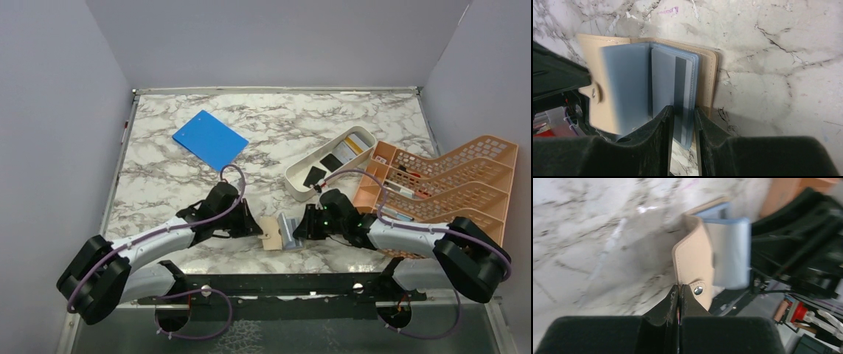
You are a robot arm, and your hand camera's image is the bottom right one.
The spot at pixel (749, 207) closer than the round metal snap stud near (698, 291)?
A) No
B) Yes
A
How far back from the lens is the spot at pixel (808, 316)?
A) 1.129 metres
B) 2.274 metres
A
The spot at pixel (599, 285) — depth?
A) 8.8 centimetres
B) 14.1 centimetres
B
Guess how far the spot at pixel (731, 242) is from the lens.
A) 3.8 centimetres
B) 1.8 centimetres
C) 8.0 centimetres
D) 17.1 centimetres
D
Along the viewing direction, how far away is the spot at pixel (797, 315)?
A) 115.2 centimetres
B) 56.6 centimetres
A
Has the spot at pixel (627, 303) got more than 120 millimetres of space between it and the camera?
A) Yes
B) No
A
